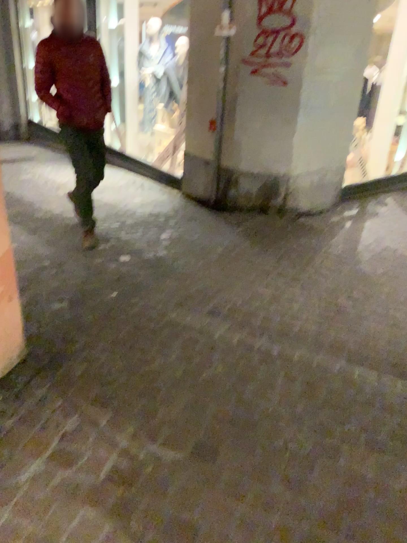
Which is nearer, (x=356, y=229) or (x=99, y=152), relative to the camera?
(x=99, y=152)

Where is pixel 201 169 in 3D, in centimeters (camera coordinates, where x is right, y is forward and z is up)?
(-1, 495, 107)

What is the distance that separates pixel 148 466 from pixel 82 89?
2.86m

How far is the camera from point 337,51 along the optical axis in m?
4.20

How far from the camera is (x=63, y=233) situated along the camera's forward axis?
12.7 ft

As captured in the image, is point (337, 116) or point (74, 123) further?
point (337, 116)

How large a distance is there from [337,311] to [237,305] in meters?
0.64

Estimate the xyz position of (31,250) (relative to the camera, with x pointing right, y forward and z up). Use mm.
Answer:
(-1337, 3465, 119)

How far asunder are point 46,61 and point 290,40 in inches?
83.5

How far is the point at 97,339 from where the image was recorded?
229cm

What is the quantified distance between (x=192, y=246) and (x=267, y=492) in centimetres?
237

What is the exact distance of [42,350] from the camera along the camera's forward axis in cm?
216

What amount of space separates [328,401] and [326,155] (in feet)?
10.9

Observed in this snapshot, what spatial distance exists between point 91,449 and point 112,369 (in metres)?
0.49

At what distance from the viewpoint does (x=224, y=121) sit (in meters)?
4.57

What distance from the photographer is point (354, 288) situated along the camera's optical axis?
10.4 ft

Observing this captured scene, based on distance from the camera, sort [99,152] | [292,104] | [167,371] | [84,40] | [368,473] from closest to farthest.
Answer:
[368,473], [167,371], [84,40], [99,152], [292,104]

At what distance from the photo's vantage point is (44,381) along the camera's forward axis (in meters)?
1.94

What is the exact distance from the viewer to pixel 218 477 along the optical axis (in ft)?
5.11

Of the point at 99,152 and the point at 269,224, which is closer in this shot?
the point at 99,152

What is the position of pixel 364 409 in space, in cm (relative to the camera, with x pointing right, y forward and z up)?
(72, 196, -64)

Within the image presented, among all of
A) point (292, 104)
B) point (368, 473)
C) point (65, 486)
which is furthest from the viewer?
point (292, 104)

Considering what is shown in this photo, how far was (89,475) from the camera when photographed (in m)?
1.51
